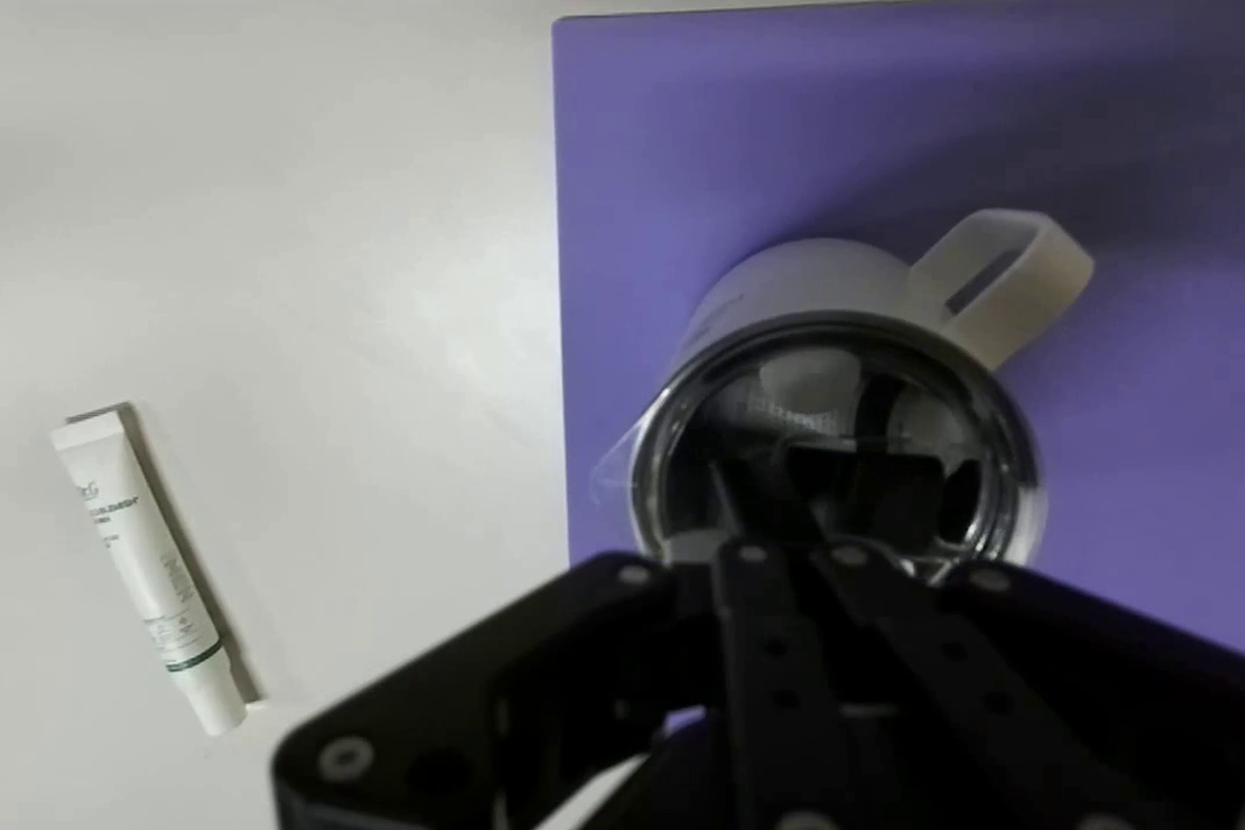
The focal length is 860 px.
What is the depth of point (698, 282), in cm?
27.0
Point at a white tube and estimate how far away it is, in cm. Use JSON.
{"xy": [148, 561], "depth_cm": 34.2}
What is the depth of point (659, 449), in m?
0.188
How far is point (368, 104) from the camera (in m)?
0.272
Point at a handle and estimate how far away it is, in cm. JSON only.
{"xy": [1027, 281], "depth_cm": 17.3}
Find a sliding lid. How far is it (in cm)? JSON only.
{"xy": [817, 385], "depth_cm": 18.1}
